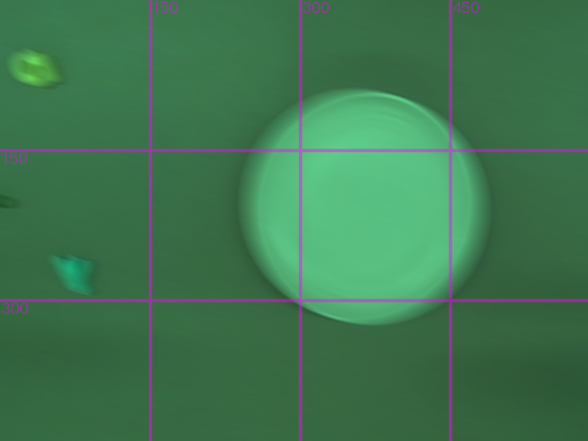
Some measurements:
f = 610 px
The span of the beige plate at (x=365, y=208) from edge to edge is 20.0 centimetres.
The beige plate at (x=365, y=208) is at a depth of 53.4 centimetres.
